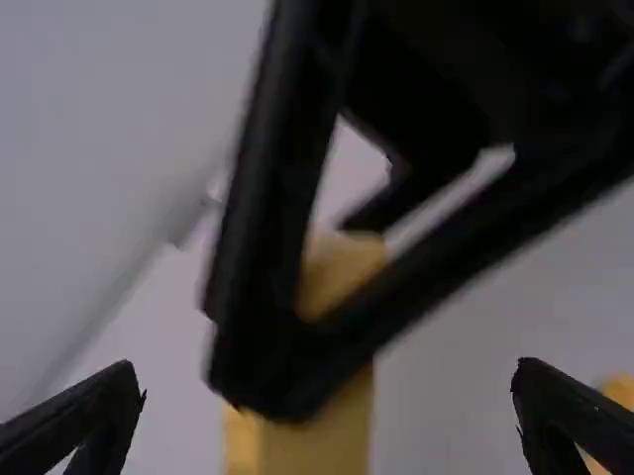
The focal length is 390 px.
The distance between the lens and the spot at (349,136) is 15 inches.
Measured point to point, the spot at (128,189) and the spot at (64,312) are 5 inches apart.
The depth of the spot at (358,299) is 2 inches.
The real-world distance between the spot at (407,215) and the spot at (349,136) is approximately 12 inches.
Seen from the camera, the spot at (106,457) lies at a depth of 3 inches.
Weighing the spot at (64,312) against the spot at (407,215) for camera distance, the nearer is the spot at (407,215).
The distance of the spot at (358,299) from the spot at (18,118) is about 15 inches.
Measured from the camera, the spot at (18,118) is 12 inches away.
